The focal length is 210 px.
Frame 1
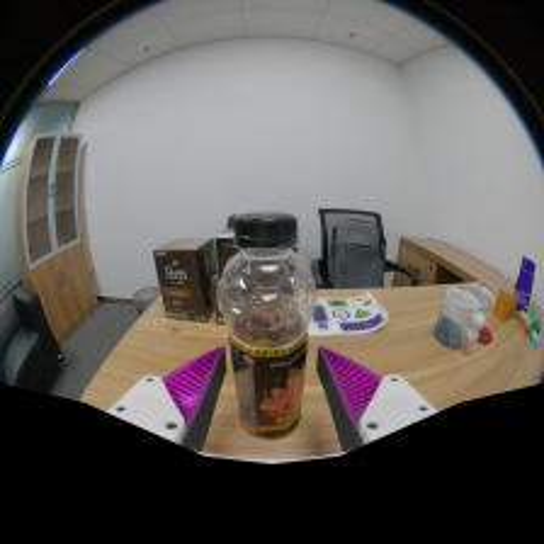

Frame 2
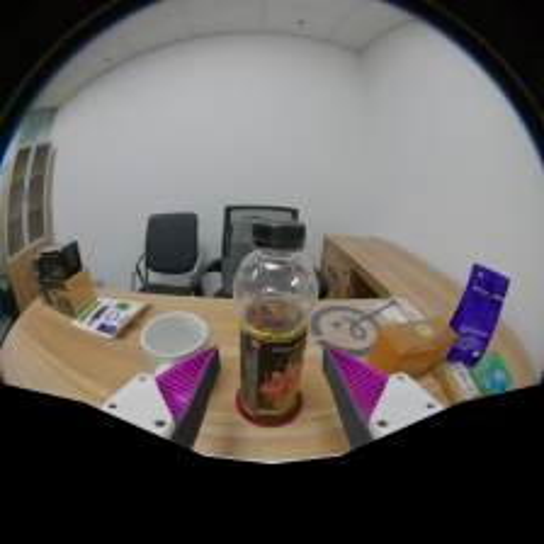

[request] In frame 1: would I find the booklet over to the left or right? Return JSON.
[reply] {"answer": "right"}
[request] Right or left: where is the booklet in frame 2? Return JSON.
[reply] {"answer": "left"}
